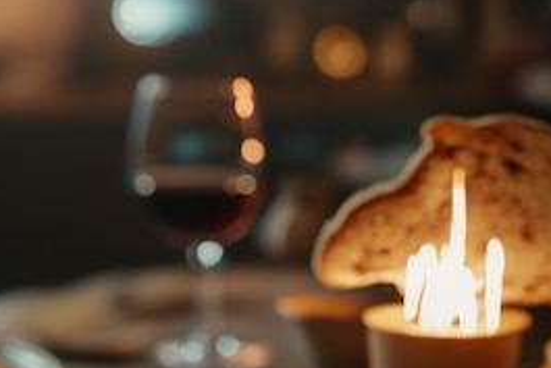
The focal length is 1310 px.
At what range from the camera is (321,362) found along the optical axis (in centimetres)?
129

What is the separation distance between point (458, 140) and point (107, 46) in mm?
2826

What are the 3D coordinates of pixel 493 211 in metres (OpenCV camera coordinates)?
(0.20, 0.03, 1.21)

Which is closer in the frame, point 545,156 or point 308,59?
point 545,156

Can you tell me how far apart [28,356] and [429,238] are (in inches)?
16.4

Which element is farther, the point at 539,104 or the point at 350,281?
the point at 539,104

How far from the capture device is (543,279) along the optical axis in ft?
3.96

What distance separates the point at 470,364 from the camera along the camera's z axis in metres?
1.08

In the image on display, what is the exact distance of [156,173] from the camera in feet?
5.36

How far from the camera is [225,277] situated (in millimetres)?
2106

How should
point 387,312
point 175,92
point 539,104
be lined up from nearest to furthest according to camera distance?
point 387,312 < point 175,92 < point 539,104

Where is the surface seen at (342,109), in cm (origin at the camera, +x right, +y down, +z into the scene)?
(20, -23, 405)

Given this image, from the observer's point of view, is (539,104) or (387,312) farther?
(539,104)

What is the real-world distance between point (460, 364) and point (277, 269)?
113 centimetres

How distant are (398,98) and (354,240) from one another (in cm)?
289

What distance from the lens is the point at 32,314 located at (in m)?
1.79

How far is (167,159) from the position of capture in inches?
64.7

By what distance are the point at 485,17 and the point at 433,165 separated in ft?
10.8

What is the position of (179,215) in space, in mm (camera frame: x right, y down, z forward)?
(-119, 39, 1628)

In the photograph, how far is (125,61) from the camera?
3951 mm

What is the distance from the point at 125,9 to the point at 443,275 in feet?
9.91

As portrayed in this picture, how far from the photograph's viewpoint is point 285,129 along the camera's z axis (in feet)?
14.0

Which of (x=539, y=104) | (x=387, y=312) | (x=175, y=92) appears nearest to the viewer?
(x=387, y=312)
